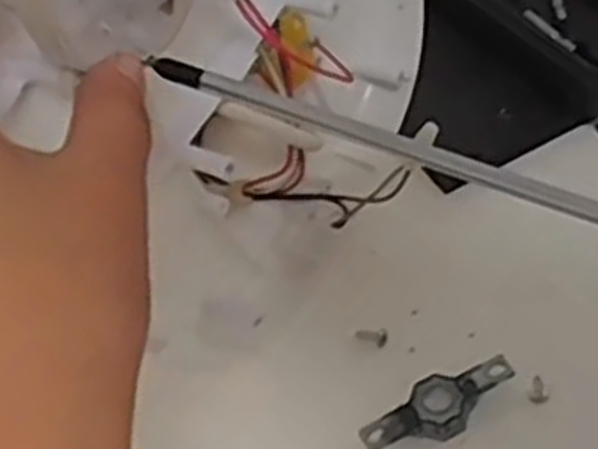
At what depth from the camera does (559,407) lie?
342 millimetres

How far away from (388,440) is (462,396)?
0.030 m

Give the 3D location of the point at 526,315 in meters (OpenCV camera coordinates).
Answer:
(0.086, 0.035, 0.366)

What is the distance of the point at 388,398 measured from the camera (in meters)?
0.357

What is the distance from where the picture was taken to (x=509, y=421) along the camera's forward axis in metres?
0.341

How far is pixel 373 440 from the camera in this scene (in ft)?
1.119

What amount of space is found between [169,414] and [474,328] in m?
0.114

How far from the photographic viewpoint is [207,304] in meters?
0.378

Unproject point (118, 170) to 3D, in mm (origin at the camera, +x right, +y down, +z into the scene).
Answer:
(-35, -11, 207)

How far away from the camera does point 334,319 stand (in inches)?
15.03

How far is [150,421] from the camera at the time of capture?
357mm

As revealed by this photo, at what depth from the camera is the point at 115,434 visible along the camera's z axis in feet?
0.590

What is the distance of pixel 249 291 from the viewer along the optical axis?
15.23 inches

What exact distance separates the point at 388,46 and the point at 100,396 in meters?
0.272

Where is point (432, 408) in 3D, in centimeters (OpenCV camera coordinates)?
(4.7, 6.4, 34.0)

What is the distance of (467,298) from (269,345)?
7.7cm
